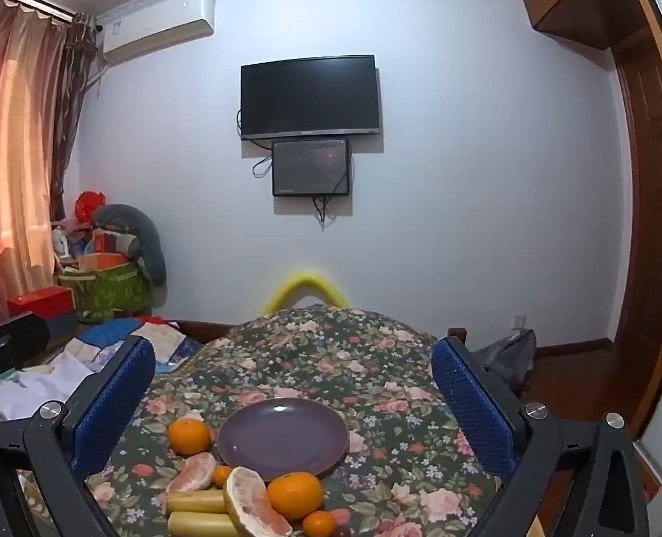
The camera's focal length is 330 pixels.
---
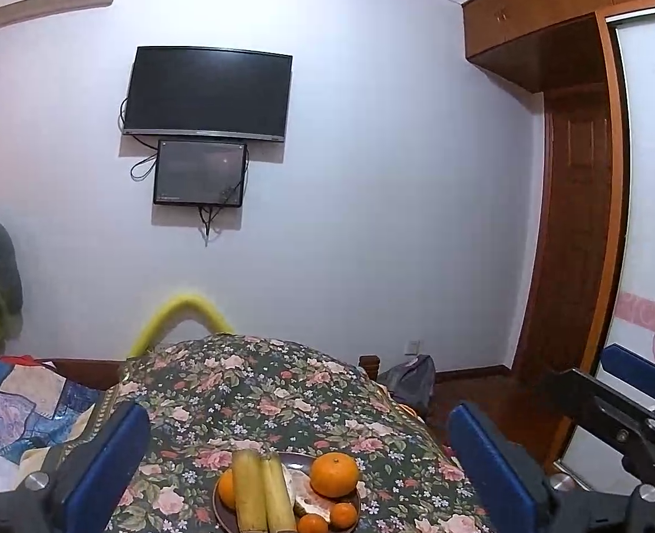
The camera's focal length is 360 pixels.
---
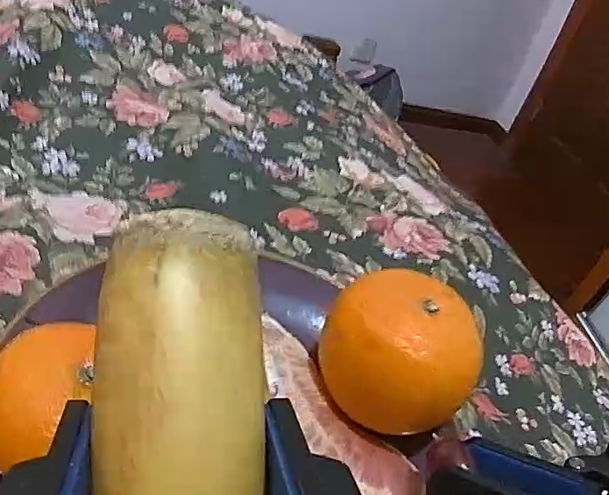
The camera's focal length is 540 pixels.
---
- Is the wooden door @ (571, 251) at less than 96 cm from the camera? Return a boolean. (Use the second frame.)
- false
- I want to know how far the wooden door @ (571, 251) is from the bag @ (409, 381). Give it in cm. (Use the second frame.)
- 129.8 cm
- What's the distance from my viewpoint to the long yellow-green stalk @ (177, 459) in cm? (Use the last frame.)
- 9.1 cm
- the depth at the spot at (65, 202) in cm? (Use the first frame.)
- 170.9 cm
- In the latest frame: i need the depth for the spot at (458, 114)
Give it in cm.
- 219.5 cm
